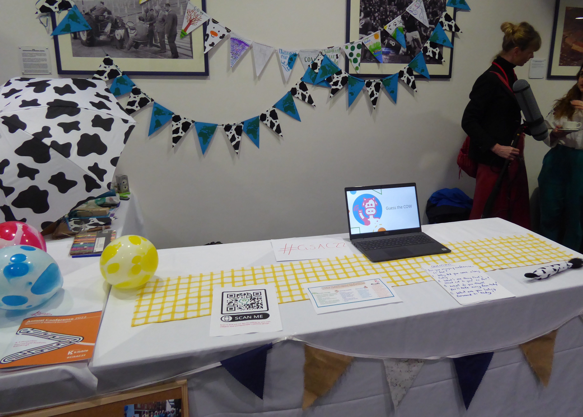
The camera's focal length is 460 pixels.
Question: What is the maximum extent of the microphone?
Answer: 0.34 m

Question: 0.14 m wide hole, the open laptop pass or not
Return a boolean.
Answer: false

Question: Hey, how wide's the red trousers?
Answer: 0.41 m

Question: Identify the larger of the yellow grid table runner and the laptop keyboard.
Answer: the yellow grid table runner

